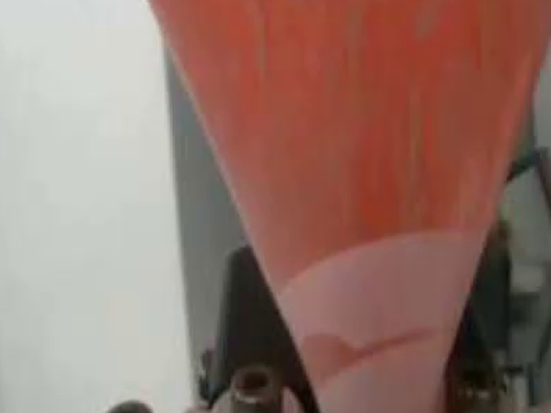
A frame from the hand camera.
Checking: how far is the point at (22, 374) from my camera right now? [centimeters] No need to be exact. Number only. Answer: 77
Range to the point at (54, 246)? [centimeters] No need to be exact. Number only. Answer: 73
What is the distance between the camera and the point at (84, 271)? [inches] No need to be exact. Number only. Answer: 28
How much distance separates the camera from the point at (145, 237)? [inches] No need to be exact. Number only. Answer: 27
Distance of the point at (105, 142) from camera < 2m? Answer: Yes
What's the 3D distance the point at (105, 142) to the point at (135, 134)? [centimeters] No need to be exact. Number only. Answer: 4
